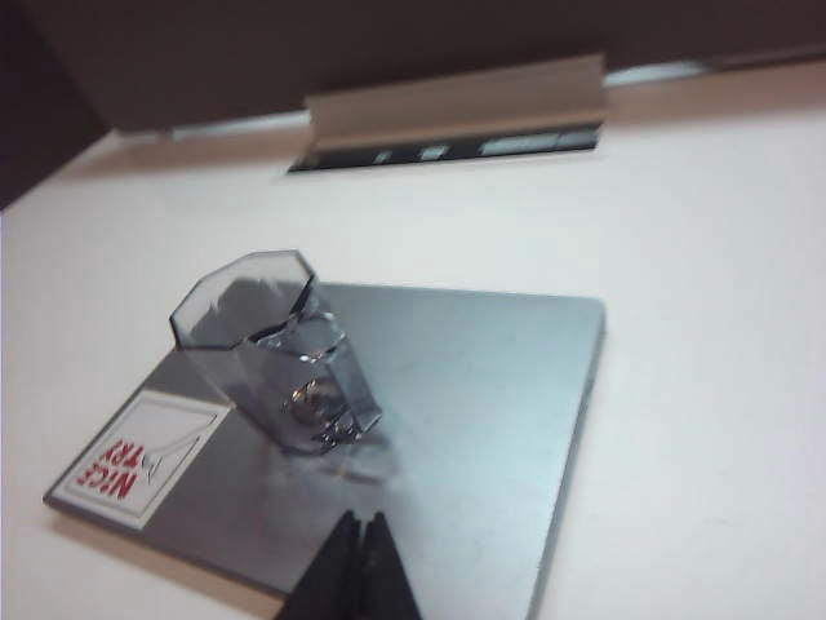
Measured against the claw, the white sticker located at (121, 478) lies left.
Counting only the direction the gripper points, the white sticker located at (121, 478) is ahead of the jaw tips by 20 centimetres.
